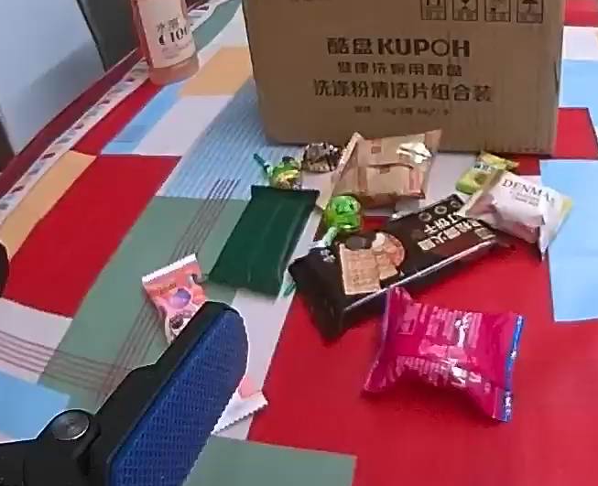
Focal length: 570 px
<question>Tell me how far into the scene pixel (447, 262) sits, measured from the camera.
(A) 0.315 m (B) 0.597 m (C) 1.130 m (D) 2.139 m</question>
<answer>A</answer>
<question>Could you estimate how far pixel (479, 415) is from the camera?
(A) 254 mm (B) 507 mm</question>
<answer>A</answer>
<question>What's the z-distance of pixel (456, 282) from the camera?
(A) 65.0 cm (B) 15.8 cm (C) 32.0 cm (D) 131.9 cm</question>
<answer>C</answer>
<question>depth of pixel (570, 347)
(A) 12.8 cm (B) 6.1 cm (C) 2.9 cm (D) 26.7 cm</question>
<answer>D</answer>
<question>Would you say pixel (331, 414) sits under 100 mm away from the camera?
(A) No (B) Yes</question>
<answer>A</answer>
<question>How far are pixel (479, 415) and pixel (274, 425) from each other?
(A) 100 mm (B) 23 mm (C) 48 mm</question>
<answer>A</answer>
